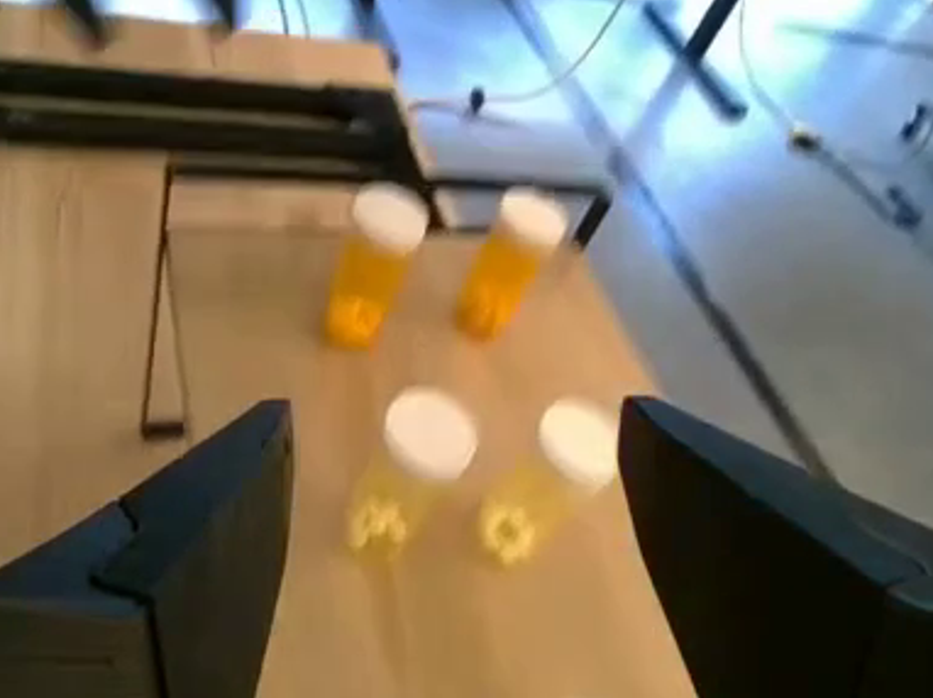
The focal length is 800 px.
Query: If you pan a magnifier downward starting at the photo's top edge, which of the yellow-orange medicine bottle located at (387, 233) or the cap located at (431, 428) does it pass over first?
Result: the yellow-orange medicine bottle
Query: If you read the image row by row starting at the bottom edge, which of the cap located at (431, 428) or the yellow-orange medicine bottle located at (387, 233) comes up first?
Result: the cap
